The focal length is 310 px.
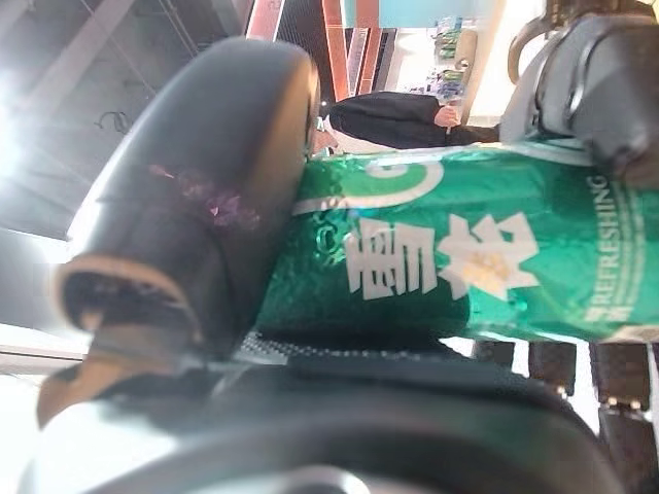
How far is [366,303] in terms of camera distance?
0.074 meters

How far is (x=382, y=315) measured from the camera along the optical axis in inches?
2.93

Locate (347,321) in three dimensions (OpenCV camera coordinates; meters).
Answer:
(0.010, 0.018, 0.075)

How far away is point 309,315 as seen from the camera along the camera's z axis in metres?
0.075

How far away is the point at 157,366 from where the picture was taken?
0.167 ft

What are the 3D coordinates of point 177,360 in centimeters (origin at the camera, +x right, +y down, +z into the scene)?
(-2.1, 1.9, 5.1)

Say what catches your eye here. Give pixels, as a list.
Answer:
- can (462, 256)

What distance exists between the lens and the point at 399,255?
7.2cm

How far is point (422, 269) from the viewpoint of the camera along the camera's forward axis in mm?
72

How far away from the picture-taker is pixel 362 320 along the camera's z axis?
0.075 m

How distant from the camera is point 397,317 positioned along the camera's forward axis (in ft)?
0.245
